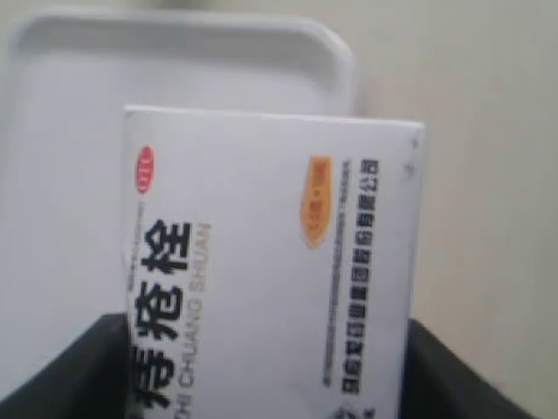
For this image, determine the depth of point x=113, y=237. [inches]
About 10.1 inches
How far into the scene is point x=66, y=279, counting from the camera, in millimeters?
About 261 millimeters
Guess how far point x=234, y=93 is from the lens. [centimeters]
About 24.4 centimeters
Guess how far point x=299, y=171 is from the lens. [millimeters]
About 95 millimeters
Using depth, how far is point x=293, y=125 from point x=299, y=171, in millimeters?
About 7 millimeters
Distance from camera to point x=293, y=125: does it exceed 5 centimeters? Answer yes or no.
Yes
